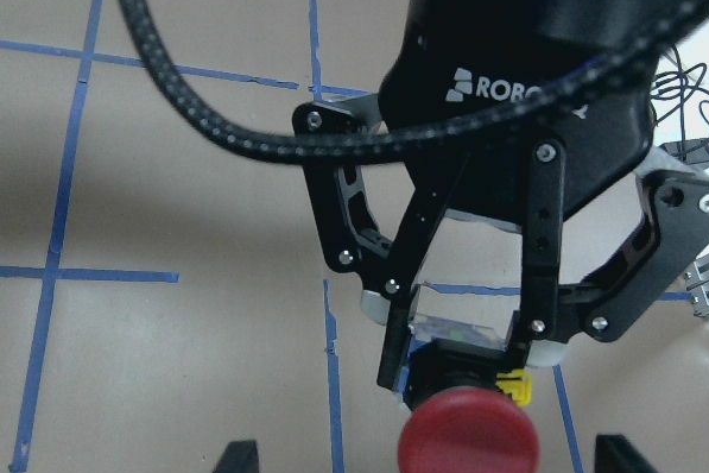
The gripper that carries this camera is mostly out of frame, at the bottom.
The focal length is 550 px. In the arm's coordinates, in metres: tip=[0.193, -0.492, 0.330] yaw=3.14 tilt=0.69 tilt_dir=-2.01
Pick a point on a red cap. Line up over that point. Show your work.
Red cap: at (467, 448)
Where the gripper would land: (423, 450)
Gap right in the image ≈ 0.008 m
Gap up in the image ≈ -0.001 m
Image right, in the arm's axes = (cos(yaw), sin(yaw)) = (cos(3.14), sin(3.14)) = (-1.000, 0.002)
Image up, in the arm's axes = (-sin(yaw), cos(yaw)) = (-0.002, -1.000)
Move = gap right × image right + gap up × image up = 0.008 × (-1.000, 0.002) + (-0.001) × (-0.002, -1.000) = (-0.008, 0.001) m
New position = tip + move = (0.193, -0.492) + (-0.008, 0.001) = (0.185, -0.491) m
Distance to move = √((-0.008)² + 0.001²) = 0.008 m
Lined up already (within 0.02 m)? 0.008 < 0.02, so yes
